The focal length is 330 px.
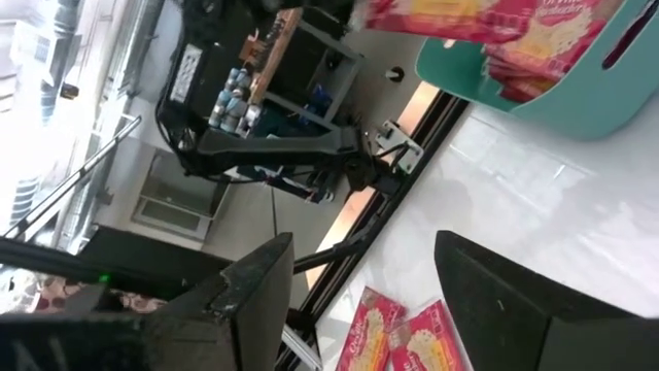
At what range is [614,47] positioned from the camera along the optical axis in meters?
0.268

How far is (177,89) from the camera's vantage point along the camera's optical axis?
1.530 ft

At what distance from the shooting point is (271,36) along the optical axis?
2674 mm

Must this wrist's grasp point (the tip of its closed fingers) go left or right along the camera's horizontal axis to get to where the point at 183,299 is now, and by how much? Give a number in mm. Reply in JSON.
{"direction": "left", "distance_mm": 39}

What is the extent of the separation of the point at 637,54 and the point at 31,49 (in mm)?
4366

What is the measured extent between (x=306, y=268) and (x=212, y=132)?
0.302 meters

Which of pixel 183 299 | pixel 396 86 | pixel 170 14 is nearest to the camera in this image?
pixel 183 299

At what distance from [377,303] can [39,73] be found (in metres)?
4.183

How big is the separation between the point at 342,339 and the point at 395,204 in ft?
0.877

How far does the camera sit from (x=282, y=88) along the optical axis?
8.903 ft

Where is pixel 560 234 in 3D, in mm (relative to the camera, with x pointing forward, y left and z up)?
(344, -239, -49)

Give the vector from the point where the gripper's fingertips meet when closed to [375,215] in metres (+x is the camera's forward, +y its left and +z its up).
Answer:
(0.520, -0.073, -0.034)

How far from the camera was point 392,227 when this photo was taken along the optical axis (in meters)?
0.607

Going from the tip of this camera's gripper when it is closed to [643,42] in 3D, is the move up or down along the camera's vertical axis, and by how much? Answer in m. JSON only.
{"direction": "up", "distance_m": 0.138}

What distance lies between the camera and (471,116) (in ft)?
1.734

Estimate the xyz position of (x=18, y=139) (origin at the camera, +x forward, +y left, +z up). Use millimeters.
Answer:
(3305, 3131, 480)

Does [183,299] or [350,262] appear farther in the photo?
[350,262]

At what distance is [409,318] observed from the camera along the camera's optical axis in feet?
1.587

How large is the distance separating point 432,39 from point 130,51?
4641mm

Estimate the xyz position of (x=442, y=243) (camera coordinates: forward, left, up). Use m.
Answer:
(0.100, -0.033, -0.017)

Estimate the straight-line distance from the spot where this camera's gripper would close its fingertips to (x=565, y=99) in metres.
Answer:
0.280

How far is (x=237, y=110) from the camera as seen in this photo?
2.515 metres

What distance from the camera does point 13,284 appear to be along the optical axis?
3.748 metres

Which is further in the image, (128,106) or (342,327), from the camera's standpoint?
(128,106)

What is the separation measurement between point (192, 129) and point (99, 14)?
4085mm

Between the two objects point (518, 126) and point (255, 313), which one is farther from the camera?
point (518, 126)

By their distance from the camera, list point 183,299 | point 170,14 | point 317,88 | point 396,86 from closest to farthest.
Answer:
point 183,299, point 396,86, point 317,88, point 170,14
